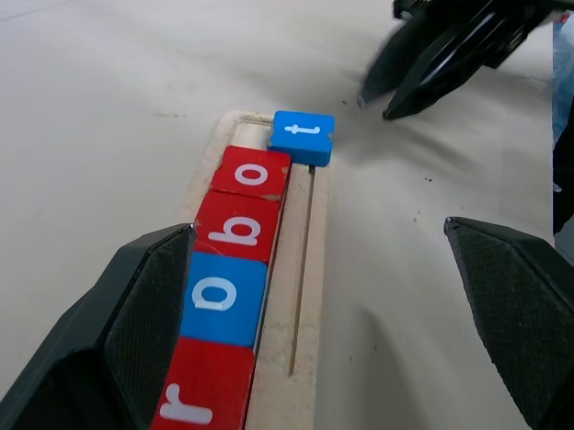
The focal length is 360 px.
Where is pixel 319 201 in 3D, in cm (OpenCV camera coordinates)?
(1.5, -0.6, 16.4)

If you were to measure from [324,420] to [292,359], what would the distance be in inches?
0.78

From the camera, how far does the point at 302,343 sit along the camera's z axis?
12.0 centimetres

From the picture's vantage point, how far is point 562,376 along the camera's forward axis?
0.060 meters

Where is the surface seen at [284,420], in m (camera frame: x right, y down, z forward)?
(-0.001, 0.059, 0.103)

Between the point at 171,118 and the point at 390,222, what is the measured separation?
0.430 feet

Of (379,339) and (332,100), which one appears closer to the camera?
(379,339)

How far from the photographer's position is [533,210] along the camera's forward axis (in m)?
0.178

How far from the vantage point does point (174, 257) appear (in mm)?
87

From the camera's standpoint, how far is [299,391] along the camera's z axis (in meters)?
0.109

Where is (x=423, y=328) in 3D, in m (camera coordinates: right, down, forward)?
(0.049, 0.041, 0.129)

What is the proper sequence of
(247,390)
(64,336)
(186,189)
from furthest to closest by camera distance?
(186,189), (247,390), (64,336)

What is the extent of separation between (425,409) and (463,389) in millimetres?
16

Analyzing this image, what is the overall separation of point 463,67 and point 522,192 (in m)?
0.074

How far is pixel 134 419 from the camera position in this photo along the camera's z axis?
0.064 m

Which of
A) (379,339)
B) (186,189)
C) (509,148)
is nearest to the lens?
(379,339)

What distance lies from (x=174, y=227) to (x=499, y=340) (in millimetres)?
83

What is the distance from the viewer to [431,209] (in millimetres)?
171

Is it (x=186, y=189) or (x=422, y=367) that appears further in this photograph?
(x=186, y=189)

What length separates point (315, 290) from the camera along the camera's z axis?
0.440 ft

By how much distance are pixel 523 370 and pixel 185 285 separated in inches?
3.14

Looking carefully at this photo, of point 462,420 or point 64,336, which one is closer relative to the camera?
point 64,336

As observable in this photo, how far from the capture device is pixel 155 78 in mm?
228
